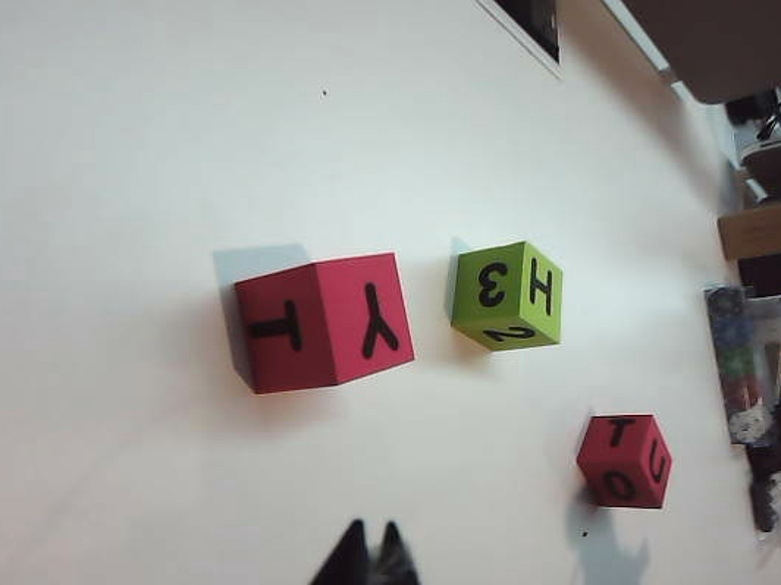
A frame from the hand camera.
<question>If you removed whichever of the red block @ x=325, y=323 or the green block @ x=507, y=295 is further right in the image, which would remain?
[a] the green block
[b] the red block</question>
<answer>b</answer>
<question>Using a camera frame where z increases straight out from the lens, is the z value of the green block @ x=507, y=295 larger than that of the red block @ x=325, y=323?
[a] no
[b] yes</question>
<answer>b</answer>
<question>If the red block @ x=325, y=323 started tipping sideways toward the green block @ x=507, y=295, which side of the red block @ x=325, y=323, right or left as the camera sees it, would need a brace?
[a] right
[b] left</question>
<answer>a</answer>
